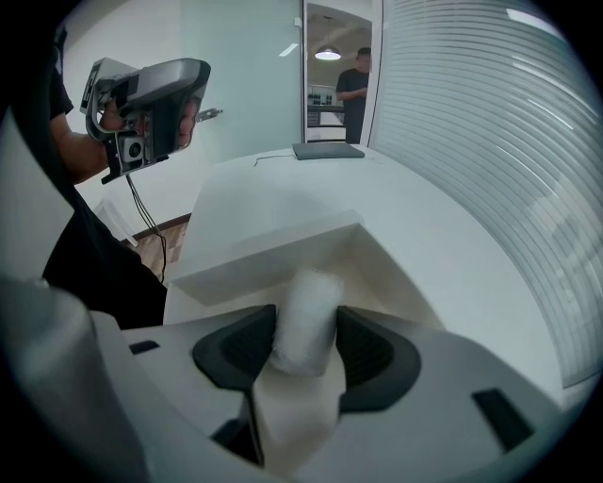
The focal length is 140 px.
The distance separating the spot at pixel (234, 194) and the box walls at (274, 248) is roughly 21.5 centimeters.
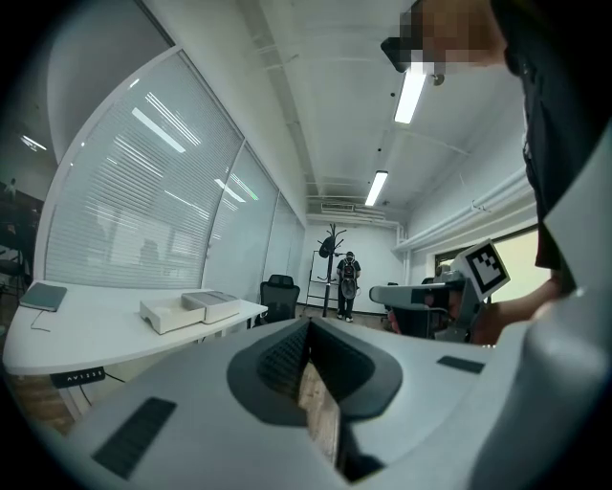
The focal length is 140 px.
The distance separating the spot at pixel (436, 253) and the box at (185, 312) is roughly 396.7 centimeters.
